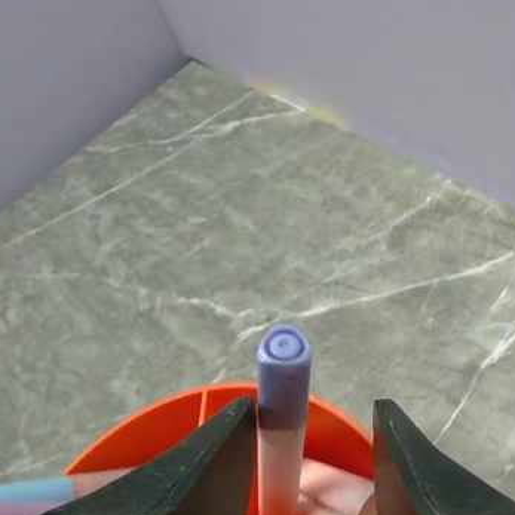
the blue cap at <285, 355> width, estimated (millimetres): 11
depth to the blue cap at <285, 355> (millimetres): 128
